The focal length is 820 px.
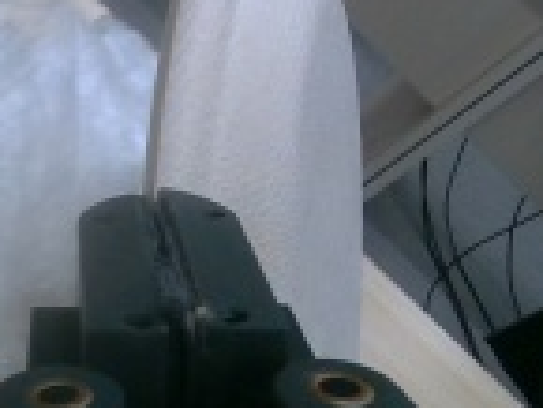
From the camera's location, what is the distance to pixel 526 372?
1.445 m

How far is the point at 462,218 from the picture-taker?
1.996 metres

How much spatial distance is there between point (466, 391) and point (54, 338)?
36.4 centimetres

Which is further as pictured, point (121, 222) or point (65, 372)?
point (121, 222)

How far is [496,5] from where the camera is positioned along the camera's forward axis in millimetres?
1423

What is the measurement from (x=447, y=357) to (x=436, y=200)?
158.0 centimetres

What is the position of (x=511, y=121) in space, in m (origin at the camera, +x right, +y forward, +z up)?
(0.395, 1.531, 0.142)

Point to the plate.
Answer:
[256, 69]

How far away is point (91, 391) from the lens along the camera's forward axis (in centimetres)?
6.9

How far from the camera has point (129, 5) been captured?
1.586 m

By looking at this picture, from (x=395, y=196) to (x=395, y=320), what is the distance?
1.498m

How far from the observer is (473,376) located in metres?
0.433

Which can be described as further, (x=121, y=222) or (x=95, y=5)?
(x=95, y=5)

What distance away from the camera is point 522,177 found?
1.582m

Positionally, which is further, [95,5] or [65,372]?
[95,5]

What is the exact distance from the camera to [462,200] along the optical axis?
2039 mm

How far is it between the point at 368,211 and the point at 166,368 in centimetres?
171.3

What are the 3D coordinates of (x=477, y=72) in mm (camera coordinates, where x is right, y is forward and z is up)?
(331, 1484, 220)
